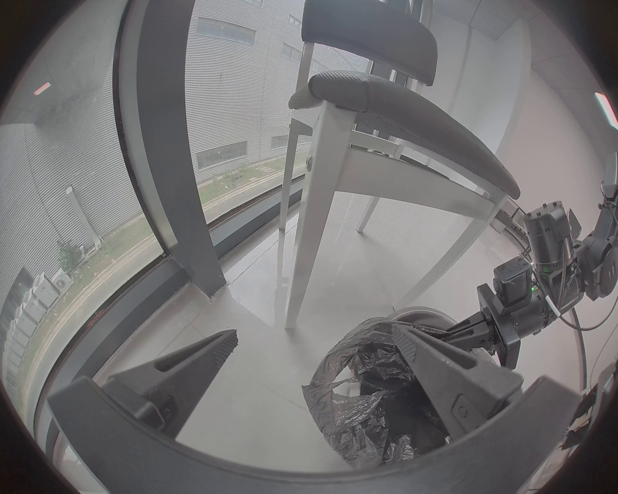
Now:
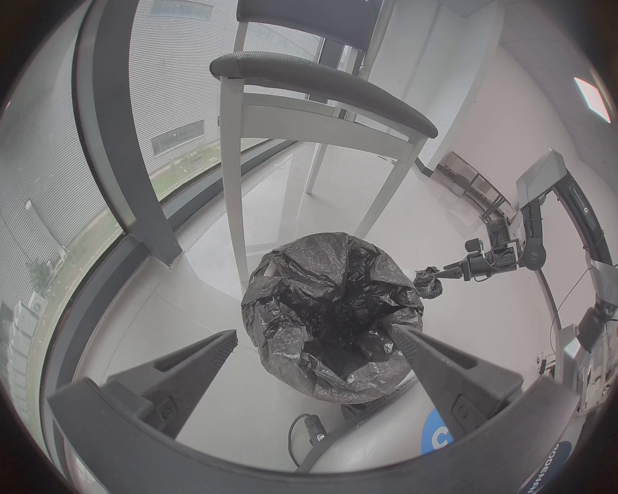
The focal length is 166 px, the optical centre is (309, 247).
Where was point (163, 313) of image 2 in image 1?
hidden
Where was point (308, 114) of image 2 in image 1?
[414, 169]
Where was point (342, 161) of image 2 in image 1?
hidden
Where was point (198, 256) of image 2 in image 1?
[243, 290]
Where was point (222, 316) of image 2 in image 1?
[264, 362]
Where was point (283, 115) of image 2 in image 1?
[390, 167]
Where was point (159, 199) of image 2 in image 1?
[207, 221]
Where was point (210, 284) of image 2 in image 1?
[253, 324]
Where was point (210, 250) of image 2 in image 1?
[256, 285]
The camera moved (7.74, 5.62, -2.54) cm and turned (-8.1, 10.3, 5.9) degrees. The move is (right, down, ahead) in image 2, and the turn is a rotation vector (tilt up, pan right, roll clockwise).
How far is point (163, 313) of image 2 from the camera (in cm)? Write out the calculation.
Same point in image 1: hidden, so can't triangulate
Depth ≈ 31.8 cm
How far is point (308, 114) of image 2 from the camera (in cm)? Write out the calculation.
Same point in image 1: (414, 169)
Lens distortion: too large to triangulate
Depth ≈ 18.1 cm
